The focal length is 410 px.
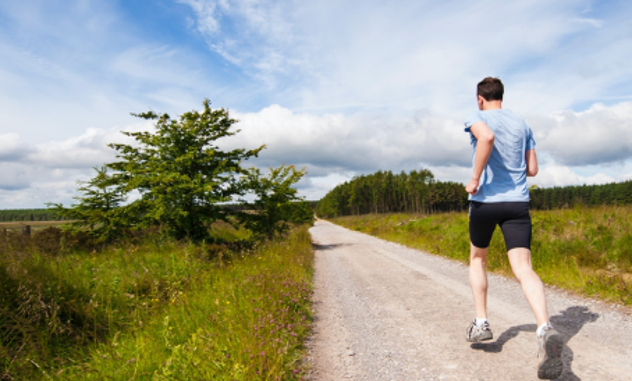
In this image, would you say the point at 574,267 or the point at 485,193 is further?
the point at 574,267

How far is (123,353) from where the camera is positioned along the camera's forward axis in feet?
13.2

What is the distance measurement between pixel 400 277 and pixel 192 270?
4.31m

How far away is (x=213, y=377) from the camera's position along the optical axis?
3115 millimetres

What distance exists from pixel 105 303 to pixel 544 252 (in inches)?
335

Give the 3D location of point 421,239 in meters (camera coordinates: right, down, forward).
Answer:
(4.60, 2.17, 17.29)

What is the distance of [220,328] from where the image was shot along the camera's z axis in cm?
453

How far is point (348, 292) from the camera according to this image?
25.0ft

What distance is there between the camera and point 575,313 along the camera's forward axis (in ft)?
16.6

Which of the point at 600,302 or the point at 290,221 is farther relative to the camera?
the point at 290,221

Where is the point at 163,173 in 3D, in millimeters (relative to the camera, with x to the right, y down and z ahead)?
(-4386, -476, 12538)

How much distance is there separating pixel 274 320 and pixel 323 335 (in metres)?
0.67

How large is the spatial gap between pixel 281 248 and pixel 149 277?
5250 mm

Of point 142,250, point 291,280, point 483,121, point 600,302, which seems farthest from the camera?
point 142,250

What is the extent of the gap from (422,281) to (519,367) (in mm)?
4570

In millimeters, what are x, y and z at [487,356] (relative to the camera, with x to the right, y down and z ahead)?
(1626, 1569, 3706)

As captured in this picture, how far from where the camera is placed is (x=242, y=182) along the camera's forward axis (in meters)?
14.4

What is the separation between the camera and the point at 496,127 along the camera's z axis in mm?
3705

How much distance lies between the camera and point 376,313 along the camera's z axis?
5783mm

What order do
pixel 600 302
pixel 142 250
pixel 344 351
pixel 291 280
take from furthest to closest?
pixel 142 250 → pixel 291 280 → pixel 600 302 → pixel 344 351

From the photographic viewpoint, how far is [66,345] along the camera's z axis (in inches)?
186

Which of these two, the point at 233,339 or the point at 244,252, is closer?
the point at 233,339

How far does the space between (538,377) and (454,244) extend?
33.3 ft
